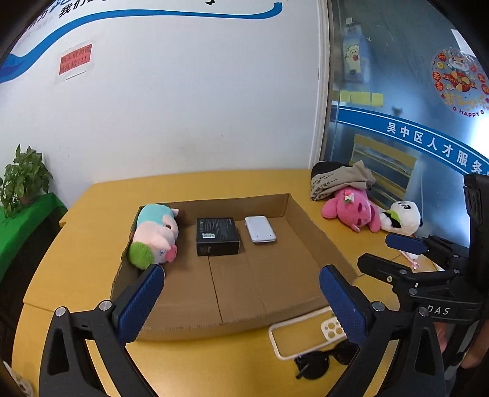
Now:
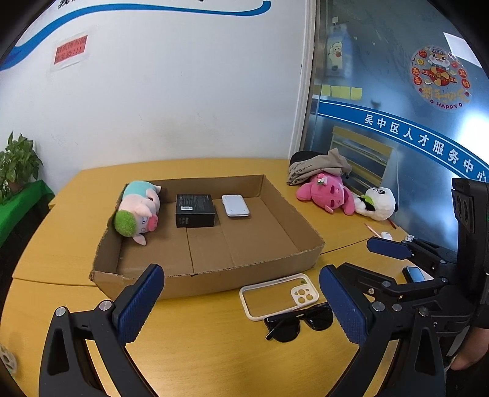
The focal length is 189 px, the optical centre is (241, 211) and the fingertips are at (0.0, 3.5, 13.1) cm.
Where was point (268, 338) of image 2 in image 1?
[298, 377]
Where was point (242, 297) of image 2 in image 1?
[272, 336]
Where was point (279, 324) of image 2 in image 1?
[309, 362]
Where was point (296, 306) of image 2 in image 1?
[326, 342]
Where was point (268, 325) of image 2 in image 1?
[298, 364]
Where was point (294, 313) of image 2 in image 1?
[324, 349]
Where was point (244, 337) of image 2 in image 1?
[272, 377]
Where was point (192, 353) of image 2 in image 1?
[221, 394]
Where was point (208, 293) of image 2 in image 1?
[236, 332]
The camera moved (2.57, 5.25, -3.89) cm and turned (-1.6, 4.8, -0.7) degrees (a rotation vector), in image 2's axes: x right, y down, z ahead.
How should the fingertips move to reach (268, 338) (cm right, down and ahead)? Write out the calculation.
In image 1: (298, 377)
Lens distortion: too large to triangulate
Depth by eye ≈ 25.6 cm
Right of the camera ≈ 4.5 cm
Down from the camera ≈ 20.8 cm
From the fingertips = (right, down, depth) - fingertips = (4.5, 20.8, 25.6) - (0.0, 3.5, 13.1) = (4.5, 17.3, 12.5) cm
Between the fingers? no
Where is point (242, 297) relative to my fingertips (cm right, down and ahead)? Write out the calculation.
In image 1: (272, 336)
Lens distortion: too large to triangulate
Depth by eye ≈ 32.1 cm
Right of the camera ≈ 0.2 cm
Down from the camera ≈ 15.9 cm
From the fingertips = (right, down, depth) - fingertips = (0.2, 15.9, 32.1) - (0.0, 3.5, 13.1) = (0.2, 12.4, 19.0) cm
Between the fingers? no
